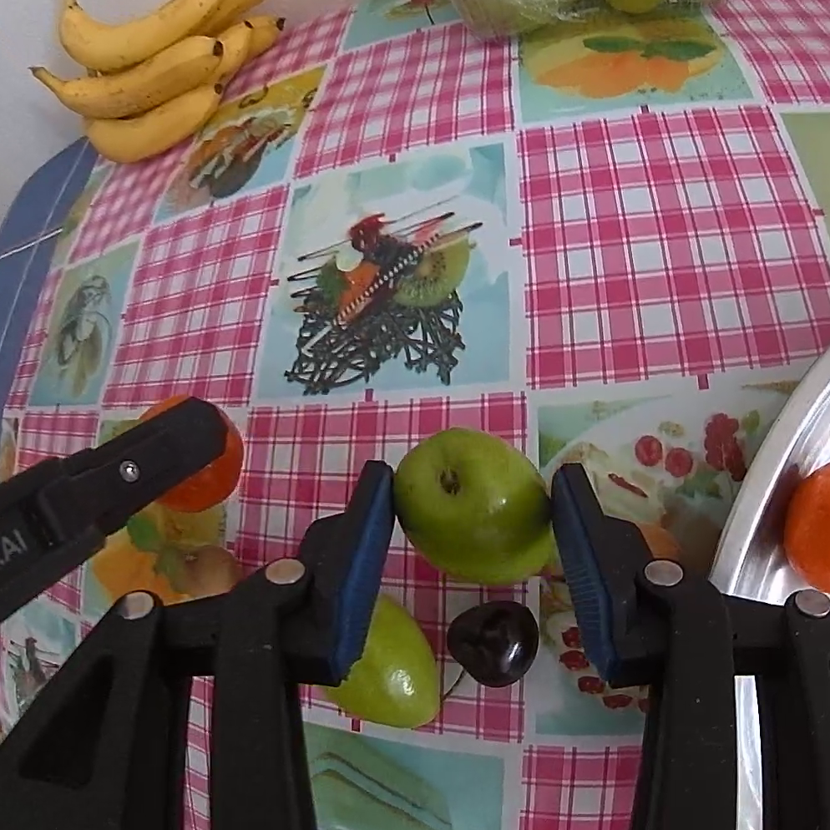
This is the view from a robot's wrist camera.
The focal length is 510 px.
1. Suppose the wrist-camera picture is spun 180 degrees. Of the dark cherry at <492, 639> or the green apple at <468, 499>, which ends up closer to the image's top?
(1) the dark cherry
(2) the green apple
1
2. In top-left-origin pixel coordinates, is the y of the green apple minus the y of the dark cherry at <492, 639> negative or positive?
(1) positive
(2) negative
2
